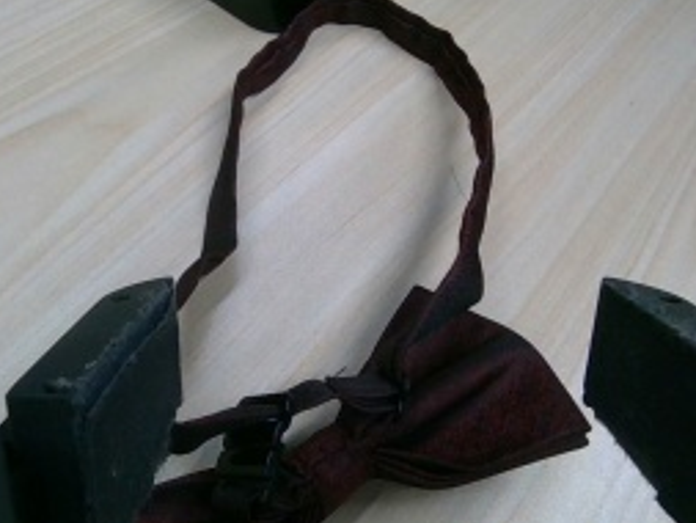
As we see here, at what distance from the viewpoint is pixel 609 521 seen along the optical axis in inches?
5.91

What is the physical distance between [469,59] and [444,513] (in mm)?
167

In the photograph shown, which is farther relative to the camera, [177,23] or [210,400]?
[177,23]

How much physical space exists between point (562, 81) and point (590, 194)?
0.181 feet

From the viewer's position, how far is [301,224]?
0.18 meters

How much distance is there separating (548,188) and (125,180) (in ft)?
0.46

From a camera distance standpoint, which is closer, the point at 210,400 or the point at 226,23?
the point at 210,400

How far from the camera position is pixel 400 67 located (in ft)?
0.74

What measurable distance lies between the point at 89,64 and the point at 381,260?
12.1 centimetres

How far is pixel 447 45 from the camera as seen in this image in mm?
223

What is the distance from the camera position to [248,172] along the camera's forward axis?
0.620 feet

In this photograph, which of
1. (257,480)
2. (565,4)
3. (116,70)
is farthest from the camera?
(565,4)

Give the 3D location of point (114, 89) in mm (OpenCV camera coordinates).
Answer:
(-78, -58, 198)

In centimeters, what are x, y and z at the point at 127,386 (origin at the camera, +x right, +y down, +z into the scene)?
(-2.8, 1.6, 7.5)

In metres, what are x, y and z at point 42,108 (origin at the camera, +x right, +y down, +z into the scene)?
(-0.098, -0.049, 0.189)

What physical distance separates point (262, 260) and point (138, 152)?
0.06 m

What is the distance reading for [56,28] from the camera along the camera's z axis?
208mm

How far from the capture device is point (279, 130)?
200 mm

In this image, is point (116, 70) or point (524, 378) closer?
point (524, 378)

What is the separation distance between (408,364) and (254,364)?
0.04 meters

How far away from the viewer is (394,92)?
21.8 centimetres

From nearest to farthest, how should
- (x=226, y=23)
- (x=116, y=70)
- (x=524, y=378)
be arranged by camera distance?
(x=524, y=378), (x=116, y=70), (x=226, y=23)

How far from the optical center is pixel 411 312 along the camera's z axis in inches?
6.27
